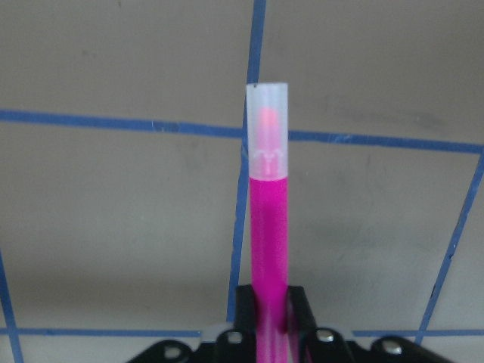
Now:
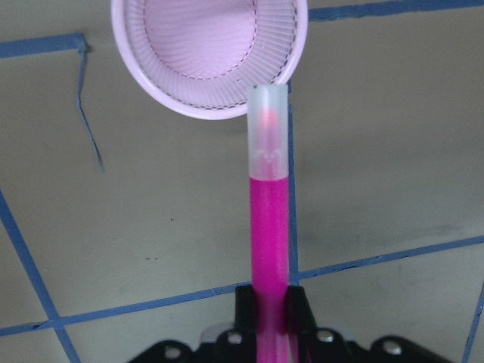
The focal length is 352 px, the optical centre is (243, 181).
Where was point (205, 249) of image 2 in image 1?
[150, 62]
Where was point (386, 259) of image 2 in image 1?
[354, 141]
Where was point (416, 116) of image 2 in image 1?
out of view
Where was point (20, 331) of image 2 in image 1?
out of view
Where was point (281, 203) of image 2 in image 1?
moved
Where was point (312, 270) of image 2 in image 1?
hidden
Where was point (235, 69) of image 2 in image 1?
out of view
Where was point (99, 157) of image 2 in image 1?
out of view
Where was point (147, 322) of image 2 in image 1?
[70, 144]
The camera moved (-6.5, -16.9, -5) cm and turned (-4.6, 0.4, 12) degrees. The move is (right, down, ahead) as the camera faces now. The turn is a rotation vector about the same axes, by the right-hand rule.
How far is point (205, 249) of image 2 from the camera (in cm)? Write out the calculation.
In image 1: (150, 62)
Lens distortion: small
Corrected for the turn = (150, 62) rotated by (4.6, -0.4, -12) degrees = (118, 53)
Parallax in y = 53 - 249 = -196 px
Pixels from centre = 53 - 181 = -128 px
Depth = (focal length * move down - pixels from centre * move ahead) / parallax = (352 * (-16.9) - (-128) * (-5)) / (-196) = (-5948.8 - 640) / (-196) = -6588.8 / (-196) = 33.6 cm
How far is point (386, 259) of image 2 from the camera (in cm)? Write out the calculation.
In image 1: (354, 141)
Lens distortion: small
Corrected for the turn = (354, 141) rotated by (4.6, -0.4, -12) degrees = (339, 90)
Parallax in y = 90 - 259 = -169 px
Pixels from centre = 90 - 181 = -91 px
Depth = (focal length * move down - pixels from centre * move ahead) / parallax = (352 * (-16.9) - (-91) * (-5)) / (-169) = (-5948.8 - 455) / (-169) = -6403.8 / (-169) = 37.9 cm
